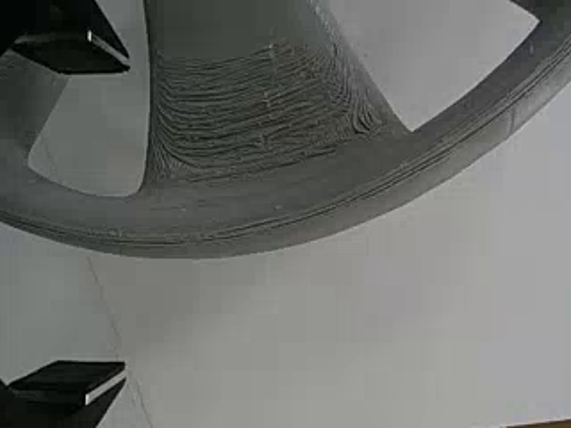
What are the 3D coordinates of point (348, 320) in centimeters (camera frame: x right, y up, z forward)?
(3.8, -6.3, 22.5)

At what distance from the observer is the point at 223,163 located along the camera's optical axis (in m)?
0.126

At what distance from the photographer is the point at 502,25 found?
6.99 inches

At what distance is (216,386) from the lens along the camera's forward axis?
0.856ft

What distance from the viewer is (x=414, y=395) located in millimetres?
219

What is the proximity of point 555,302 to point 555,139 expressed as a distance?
83mm

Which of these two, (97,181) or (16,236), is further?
(16,236)

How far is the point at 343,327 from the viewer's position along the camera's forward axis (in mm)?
226

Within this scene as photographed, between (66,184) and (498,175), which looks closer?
(498,175)

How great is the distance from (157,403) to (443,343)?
7.96 inches

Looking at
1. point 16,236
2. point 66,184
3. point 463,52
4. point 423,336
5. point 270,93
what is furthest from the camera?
point 16,236

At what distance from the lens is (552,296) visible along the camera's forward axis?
7.40 inches

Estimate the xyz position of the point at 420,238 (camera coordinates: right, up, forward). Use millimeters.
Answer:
(73, -13, 205)

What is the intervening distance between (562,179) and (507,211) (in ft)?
0.097

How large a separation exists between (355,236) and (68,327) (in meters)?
0.224

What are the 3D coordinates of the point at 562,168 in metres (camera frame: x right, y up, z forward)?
(0.136, 0.022, 0.178)

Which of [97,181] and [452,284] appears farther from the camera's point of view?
[97,181]

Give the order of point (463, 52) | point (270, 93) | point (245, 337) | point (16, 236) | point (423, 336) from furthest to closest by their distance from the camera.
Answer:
point (16, 236), point (245, 337), point (423, 336), point (463, 52), point (270, 93)

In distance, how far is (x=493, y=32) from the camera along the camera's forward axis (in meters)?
0.179

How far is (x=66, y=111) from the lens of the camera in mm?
264

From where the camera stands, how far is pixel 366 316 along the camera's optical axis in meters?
0.221

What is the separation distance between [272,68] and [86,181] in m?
0.189

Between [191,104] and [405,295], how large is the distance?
0.151 m
